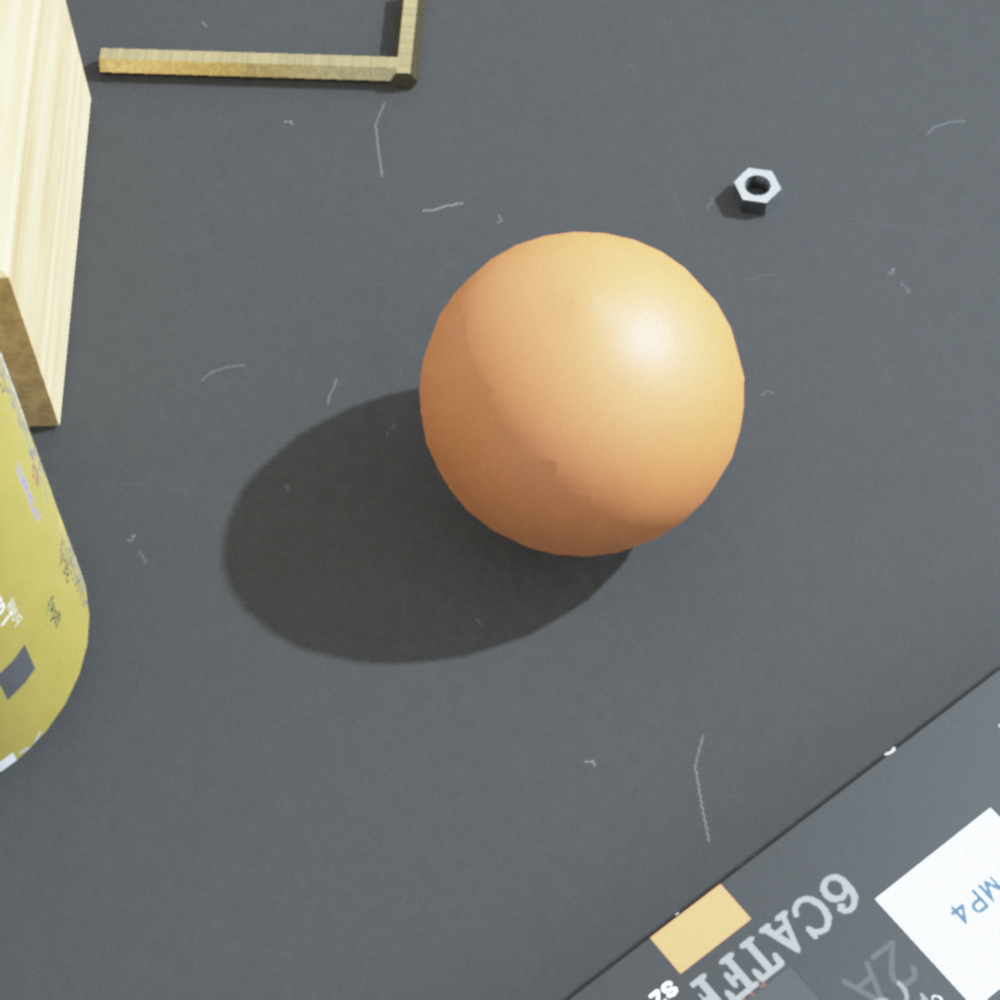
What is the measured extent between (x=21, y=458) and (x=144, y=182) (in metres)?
0.146

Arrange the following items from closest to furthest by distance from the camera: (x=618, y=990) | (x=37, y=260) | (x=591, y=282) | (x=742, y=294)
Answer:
(x=618, y=990)
(x=591, y=282)
(x=37, y=260)
(x=742, y=294)

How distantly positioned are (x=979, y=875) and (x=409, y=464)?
0.155m

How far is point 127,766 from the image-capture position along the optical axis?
45.1cm

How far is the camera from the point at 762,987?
39.9 cm

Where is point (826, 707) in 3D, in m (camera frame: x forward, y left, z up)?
(0.455, -0.067, -0.043)

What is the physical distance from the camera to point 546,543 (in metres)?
0.445

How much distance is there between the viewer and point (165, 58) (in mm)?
542

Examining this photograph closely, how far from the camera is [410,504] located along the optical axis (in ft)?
1.582

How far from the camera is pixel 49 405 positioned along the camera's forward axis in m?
0.486

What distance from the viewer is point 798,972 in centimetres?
40.0

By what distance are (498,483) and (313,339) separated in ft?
0.292

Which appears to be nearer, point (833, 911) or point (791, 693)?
point (833, 911)

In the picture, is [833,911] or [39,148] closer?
[833,911]

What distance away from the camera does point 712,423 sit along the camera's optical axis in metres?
0.435

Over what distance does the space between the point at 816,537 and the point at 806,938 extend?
0.103 meters

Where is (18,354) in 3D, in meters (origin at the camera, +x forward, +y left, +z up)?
(0.469, 0.102, 0.031)

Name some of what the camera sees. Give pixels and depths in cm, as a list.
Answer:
- nut [756, 182]: 52.4 cm
- ball [581, 394]: 42.3 cm
